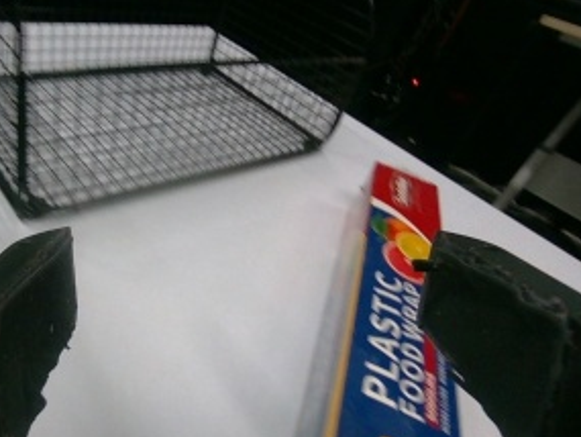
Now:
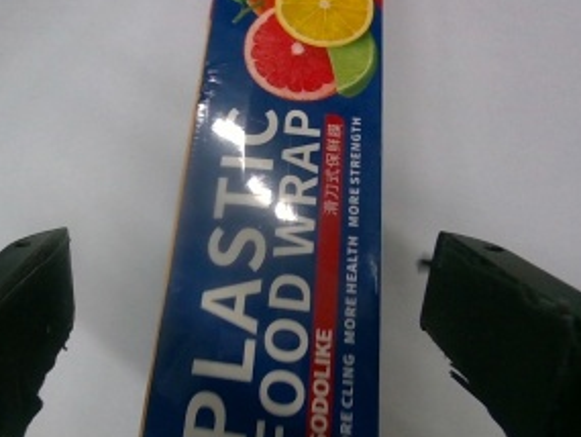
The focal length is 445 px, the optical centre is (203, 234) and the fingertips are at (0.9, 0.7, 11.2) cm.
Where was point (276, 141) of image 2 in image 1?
[400, 292]
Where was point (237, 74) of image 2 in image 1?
[381, 261]
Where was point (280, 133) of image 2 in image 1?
[402, 289]
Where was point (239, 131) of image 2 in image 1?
[383, 281]
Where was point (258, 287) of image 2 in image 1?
[396, 343]
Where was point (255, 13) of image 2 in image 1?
[386, 239]
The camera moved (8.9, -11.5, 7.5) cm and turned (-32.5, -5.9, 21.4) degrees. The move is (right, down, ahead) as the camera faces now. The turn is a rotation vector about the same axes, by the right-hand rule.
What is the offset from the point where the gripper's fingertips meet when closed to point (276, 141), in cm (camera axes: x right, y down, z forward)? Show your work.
In image 1: (400, 292)
Lens distortion: small
Without the rotation = (400, 292) rotated by (32.5, 5.9, -21.4) degrees = (449, -82)
Disparity in y = -82 - 141 = -223 px
Pixels from centre = -82 - 234 = -316 px
Depth = (focal length × move down - pixels from centre × move ahead) / disparity = (445 × (-11.5) - (-316) × 7.5) / (-223) = (-5117.5 - (-2370)) / (-223) = -2747.5 / (-223) = 12.3 cm
Right of the camera = (x - centre x) × depth / focal length = (276 - 203) × 12.3 / 445 = 2.0 cm
Down from the camera = (y - centre y) × depth / focal length = (141 - 234) × 12.3 / 445 = -2.6 cm
From the fingertips = (right, down, depth) - fingertips = (2.0, -2.6, 12.3) - (0.9, 0.7, 11.2) = (1.1, -3.3, 1.1) cm
Between the fingers? no
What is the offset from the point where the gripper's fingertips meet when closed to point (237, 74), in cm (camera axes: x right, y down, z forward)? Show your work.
In image 1: (381, 261)
Lens distortion: small
Without the rotation = (381, 261) rotated by (32.5, 5.9, -21.4) degrees = (420, -115)
Disparity in y = -115 - 74 = -189 px
Pixels from centre = -115 - 234 = -349 px
Depth = (focal length × move down - pixels from centre × move ahead) / disparity = (445 × (-11.5) - (-349) × 7.5) / (-189) = (-5117.5 - (-2617.5)) / (-189) = -2500 / (-189) = 13.2 cm
Right of the camera = (x - centre x) × depth / focal length = (237 - 203) × 13.2 / 445 = 1.0 cm
Down from the camera = (y - centre y) × depth / focal length = (74 - 234) × 13.2 / 445 = -4.7 cm
From the fingertips = (right, down, depth) - fingertips = (1.0, -4.7, 13.2) - (0.9, 0.7, 11.2) = (0.1, -5.4, 2.0) cm
Between the fingers? no
